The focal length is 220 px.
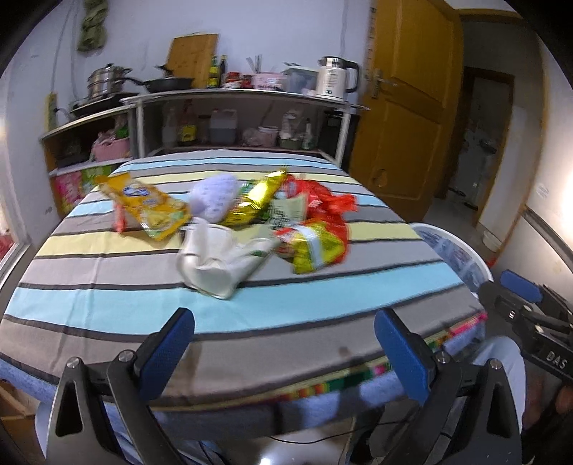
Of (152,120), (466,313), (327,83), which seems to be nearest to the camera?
(466,313)

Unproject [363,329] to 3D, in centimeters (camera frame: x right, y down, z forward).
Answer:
(6.5, 6.8, 16.2)

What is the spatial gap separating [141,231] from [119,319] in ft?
0.432

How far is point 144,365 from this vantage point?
61mm

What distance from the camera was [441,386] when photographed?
4.7 centimetres

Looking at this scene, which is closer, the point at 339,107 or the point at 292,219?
the point at 292,219

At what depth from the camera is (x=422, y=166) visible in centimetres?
123.6

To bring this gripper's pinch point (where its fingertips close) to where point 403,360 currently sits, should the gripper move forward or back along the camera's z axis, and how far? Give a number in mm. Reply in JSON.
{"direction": "back", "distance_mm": 56}

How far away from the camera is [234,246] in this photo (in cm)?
20.8

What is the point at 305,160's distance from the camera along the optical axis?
560mm

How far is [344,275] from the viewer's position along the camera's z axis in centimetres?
21.6

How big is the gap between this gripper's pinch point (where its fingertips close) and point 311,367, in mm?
51

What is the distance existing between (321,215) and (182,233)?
160 millimetres

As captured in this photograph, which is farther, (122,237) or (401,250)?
(401,250)

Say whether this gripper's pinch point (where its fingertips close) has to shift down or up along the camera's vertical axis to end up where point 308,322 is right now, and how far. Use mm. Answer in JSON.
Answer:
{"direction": "down", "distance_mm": 26}

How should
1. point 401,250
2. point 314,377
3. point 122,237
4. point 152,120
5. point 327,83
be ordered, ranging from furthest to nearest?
point 152,120, point 327,83, point 401,250, point 122,237, point 314,377

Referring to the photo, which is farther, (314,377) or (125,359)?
(314,377)

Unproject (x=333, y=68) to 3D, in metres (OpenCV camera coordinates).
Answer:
(0.232, -0.820, 0.757)

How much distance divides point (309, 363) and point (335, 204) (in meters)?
0.164

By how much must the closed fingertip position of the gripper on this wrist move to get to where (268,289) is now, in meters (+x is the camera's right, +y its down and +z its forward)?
(-0.013, 0.003, 0.058)

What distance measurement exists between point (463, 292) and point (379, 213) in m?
0.195

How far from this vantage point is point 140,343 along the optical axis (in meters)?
0.124

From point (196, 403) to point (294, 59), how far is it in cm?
158.0

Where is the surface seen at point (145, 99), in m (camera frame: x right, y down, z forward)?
(-0.627, -0.665, 0.690)

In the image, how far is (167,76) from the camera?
782 millimetres

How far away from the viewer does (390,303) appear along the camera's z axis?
0.188 meters

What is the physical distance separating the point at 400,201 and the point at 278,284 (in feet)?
4.877
